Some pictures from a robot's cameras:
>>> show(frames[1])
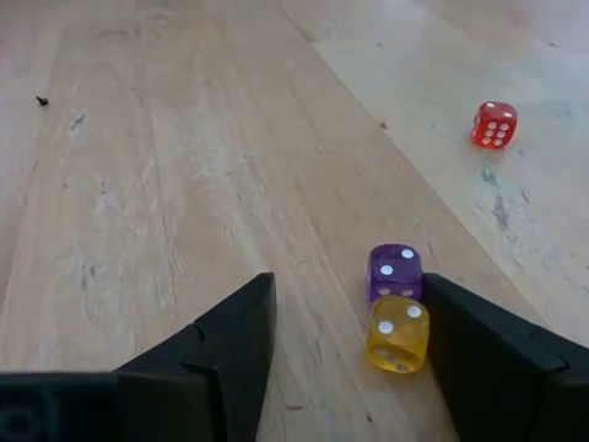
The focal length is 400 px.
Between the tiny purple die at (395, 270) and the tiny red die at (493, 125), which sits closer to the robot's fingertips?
the tiny purple die

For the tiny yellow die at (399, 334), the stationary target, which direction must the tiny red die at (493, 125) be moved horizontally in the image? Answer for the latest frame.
left

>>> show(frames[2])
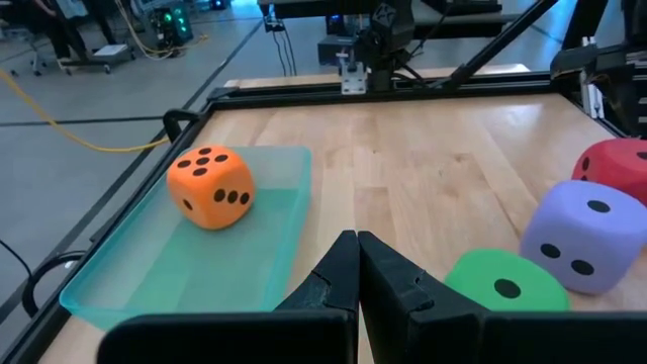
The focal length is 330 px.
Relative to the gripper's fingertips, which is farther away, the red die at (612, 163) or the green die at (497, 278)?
the red die

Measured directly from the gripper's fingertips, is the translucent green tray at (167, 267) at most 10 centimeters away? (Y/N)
N

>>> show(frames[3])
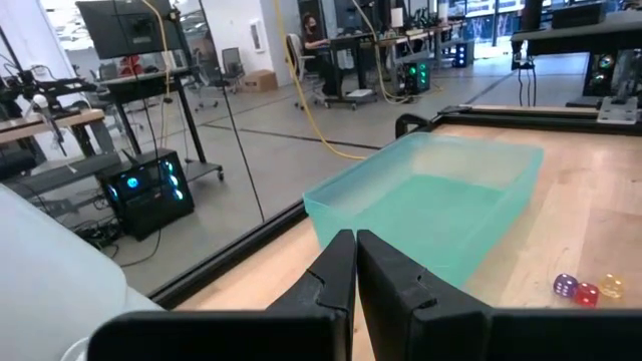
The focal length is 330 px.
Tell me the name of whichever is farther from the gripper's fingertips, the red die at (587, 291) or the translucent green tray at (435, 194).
the translucent green tray

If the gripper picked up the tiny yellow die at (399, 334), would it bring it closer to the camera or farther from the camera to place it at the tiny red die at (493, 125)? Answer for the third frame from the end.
farther

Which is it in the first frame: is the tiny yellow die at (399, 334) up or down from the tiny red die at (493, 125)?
down

